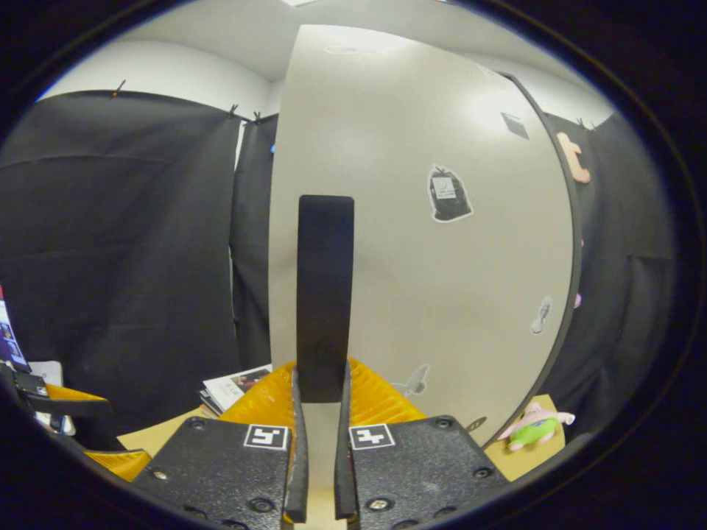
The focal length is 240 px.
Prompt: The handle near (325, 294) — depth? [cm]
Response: It's 11 cm away.

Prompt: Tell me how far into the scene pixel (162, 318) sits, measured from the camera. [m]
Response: About 0.64 m.

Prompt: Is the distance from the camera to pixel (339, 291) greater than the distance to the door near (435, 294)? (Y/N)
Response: N.

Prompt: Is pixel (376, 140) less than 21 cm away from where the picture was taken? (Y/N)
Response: Y.

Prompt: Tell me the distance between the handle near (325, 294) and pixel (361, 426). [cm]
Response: It comes to 7 cm.

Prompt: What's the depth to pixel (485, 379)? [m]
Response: Depth: 0.14 m.

